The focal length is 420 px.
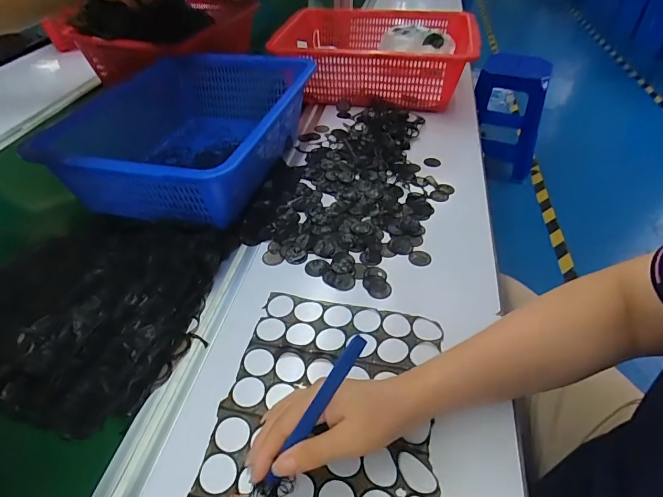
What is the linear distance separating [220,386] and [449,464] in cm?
21.7

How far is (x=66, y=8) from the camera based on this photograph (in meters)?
0.828

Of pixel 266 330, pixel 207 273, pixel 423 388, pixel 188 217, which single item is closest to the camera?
pixel 423 388

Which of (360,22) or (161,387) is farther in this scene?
(360,22)

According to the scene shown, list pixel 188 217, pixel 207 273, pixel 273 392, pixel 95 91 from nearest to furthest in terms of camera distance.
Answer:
1. pixel 273 392
2. pixel 207 273
3. pixel 188 217
4. pixel 95 91

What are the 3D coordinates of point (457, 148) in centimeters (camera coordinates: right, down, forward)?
(22.0, -17.3, 74.1)

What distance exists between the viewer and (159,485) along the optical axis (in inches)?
12.89

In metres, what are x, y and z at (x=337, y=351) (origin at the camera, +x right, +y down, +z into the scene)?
(0.006, 0.106, 0.423)

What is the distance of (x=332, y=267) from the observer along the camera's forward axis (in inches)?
20.24

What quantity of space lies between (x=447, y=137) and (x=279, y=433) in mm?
620

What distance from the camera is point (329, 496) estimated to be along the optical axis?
1.065 ft

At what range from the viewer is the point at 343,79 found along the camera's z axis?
81.1 centimetres

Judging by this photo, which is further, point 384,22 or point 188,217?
point 384,22

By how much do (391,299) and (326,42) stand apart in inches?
29.76

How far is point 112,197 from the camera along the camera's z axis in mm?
560

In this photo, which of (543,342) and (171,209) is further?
(171,209)

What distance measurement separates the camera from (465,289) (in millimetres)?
494

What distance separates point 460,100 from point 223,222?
534 millimetres

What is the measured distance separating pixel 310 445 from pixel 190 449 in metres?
0.121

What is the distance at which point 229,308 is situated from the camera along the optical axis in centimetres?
46.2

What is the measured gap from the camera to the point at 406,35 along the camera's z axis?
91.1 centimetres

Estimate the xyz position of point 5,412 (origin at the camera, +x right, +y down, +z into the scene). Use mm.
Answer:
(-310, 156, 384)

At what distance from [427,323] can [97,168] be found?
417 millimetres
